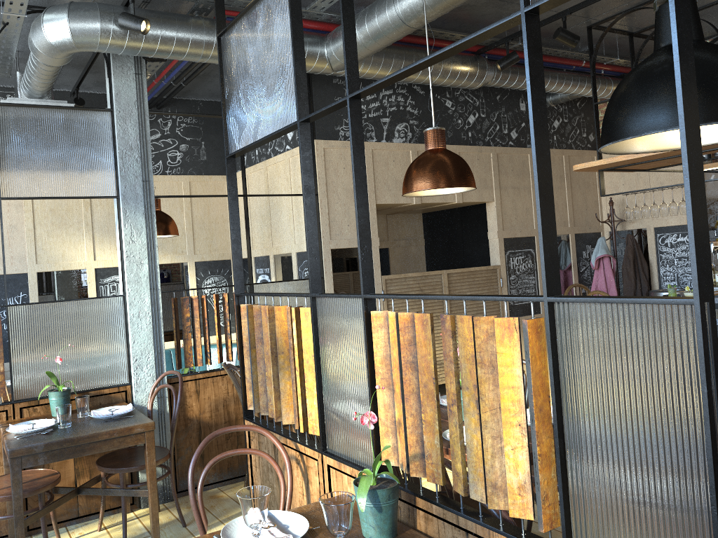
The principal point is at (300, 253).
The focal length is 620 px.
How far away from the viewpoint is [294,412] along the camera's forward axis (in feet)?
8.28

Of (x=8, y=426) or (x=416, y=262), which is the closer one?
(x=8, y=426)

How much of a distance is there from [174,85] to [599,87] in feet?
12.9

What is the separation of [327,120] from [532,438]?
3.87 m

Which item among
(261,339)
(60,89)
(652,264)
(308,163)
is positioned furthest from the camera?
(652,264)

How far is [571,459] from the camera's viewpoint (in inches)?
54.7

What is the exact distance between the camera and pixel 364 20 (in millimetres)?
3861

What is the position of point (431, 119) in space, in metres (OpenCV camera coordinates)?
(1.18, -1.20, 5.55)

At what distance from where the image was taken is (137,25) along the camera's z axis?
350 cm

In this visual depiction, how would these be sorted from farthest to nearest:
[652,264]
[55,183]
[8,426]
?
[652,264], [55,183], [8,426]

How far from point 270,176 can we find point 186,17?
6.67 ft

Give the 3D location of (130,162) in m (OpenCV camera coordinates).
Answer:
(-1.15, -0.61, 4.17)

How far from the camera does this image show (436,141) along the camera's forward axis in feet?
10.0

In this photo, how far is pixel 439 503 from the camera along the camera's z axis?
1765 mm

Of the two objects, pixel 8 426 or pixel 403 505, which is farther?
pixel 8 426

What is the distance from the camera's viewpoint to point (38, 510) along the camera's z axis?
3.28m

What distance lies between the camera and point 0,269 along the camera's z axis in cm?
537

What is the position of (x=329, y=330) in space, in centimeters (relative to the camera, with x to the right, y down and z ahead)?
(11, 28, 227)

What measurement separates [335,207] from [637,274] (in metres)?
3.31

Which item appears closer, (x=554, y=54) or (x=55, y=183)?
(x=55, y=183)

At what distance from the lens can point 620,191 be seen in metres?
6.46

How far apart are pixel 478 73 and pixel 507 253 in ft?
5.93

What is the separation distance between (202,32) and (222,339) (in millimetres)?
3372
